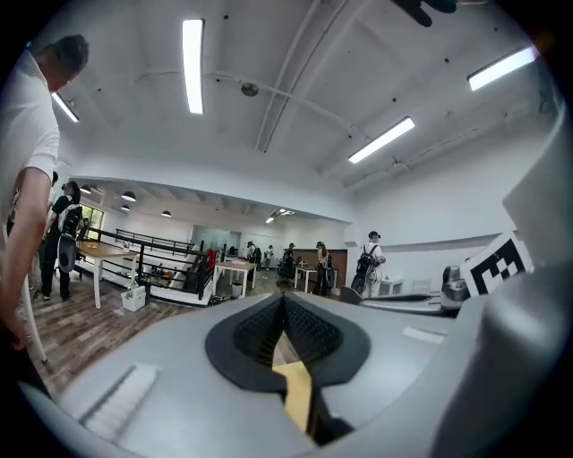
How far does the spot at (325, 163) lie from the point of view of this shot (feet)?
11.0 feet

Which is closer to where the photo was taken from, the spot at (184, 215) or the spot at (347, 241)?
the spot at (347, 241)

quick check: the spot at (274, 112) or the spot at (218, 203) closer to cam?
the spot at (274, 112)

